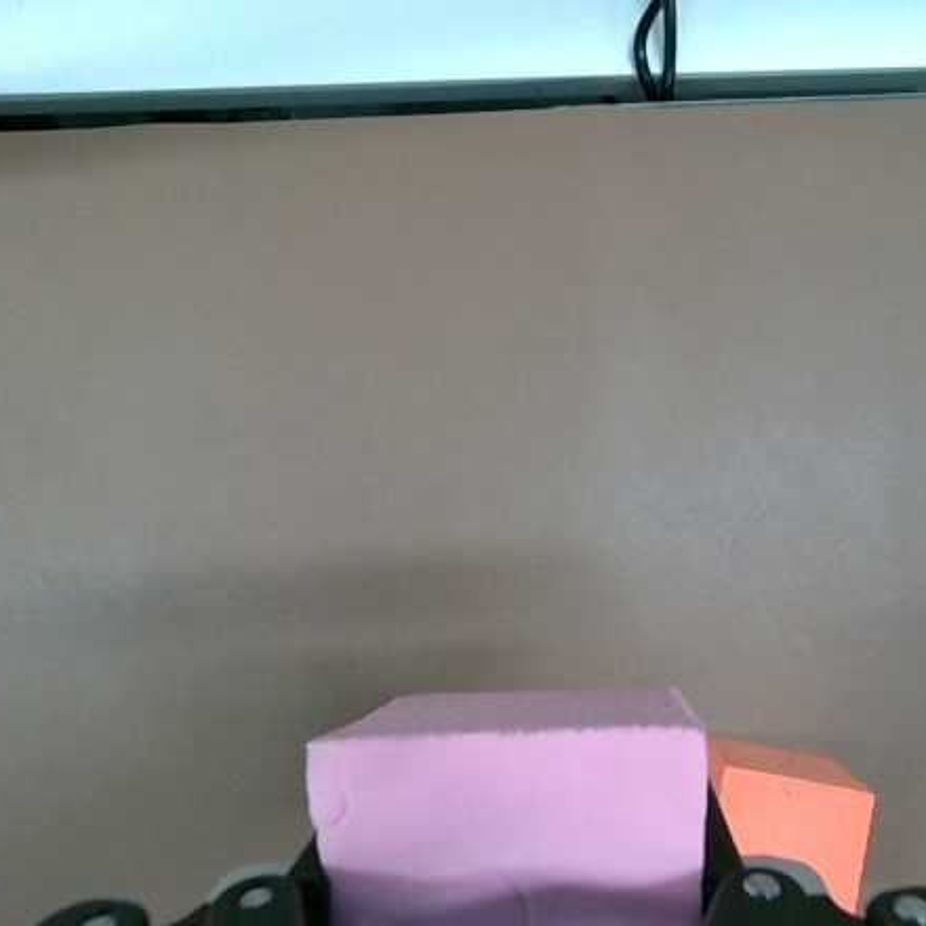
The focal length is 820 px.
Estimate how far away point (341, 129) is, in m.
0.40
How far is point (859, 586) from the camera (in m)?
0.39
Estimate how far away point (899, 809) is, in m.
0.38
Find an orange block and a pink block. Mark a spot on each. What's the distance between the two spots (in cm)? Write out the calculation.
Orange block: at (794, 804), depth ≈ 32.4 cm
Pink block: at (512, 836), depth ≈ 12.4 cm
Gap in the image plane ≈ 11.7 cm
Depth gap = 32.4 − 12.4 = 20.0 cm
Total distance = √(gap in the image plane² + depth gap²) = √(11.7² + 20.0²) = 23.2 cm
